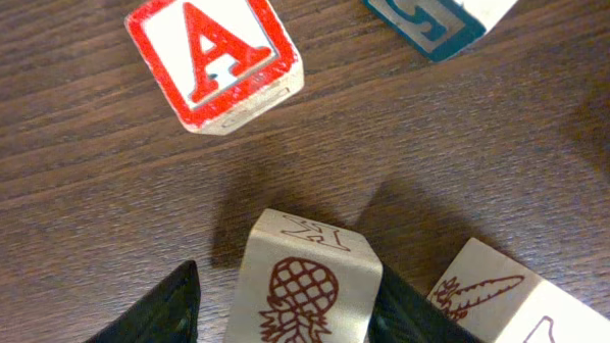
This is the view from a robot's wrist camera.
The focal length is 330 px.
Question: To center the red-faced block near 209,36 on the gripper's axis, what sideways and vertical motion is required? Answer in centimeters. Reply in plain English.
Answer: The in-plane displacement from the gripper axis to the red-faced block near 209,36 amounts to 1.6 centimeters left and 6.5 centimeters up.

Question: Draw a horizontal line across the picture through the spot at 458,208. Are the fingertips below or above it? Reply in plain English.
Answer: The fingertips appear below the spot at 458,208 in the picture.

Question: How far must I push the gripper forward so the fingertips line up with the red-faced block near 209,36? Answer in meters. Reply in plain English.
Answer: Along the tool axis, the red-faced block near 209,36 sits beyond the tool tip by 0.009 meters.

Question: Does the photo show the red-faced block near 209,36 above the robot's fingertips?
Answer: Yes.

